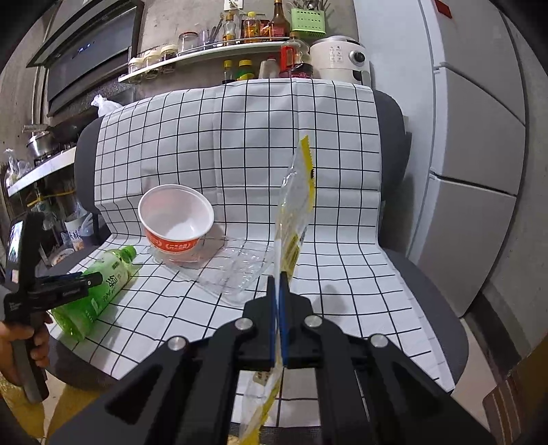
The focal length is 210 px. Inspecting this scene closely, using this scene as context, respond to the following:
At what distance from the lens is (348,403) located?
0.039 m

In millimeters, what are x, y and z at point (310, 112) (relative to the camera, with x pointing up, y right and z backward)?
(235, 73, -366)

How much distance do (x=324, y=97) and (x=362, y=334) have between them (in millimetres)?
423

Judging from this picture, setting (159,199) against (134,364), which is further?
(159,199)

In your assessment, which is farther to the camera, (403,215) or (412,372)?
(403,215)

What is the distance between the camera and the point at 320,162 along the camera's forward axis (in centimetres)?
38.5

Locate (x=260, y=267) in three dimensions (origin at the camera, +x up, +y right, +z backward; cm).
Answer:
(-6.0, -2.1, -34.6)

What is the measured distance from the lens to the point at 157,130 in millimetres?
363

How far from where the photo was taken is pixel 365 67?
494 millimetres

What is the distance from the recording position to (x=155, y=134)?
36.4cm

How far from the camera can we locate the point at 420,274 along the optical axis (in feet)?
0.983

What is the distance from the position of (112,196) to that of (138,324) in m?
0.342

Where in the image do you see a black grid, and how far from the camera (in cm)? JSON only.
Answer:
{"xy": [239, 153], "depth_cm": 38.4}

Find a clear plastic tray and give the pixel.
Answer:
(232,266)

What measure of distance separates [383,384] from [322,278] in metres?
0.281

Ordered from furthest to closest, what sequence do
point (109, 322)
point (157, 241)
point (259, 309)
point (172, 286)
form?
point (157, 241)
point (172, 286)
point (109, 322)
point (259, 309)

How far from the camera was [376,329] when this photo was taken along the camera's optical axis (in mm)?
218

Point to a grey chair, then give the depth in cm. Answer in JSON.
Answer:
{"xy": [435, 308], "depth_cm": 22.5}

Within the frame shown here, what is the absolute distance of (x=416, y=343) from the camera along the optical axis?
184 millimetres

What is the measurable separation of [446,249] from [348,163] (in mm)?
370

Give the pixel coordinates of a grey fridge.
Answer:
(479, 153)

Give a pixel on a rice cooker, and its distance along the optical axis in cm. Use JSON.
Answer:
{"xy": [339, 56], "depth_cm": 48.3}
